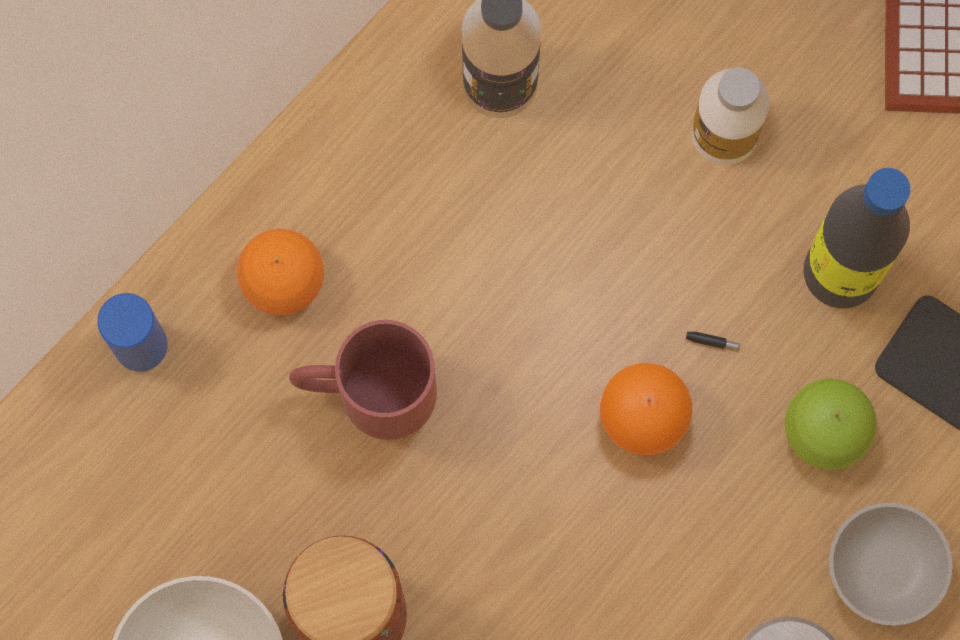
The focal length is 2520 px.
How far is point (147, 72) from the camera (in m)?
2.738
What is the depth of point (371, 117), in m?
1.984
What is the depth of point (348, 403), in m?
1.846
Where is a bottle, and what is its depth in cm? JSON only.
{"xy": [500, 56], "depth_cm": 185.5}
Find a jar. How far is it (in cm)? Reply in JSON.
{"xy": [344, 592], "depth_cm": 174.8}
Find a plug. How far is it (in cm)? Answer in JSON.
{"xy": [711, 340], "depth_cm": 193.4}
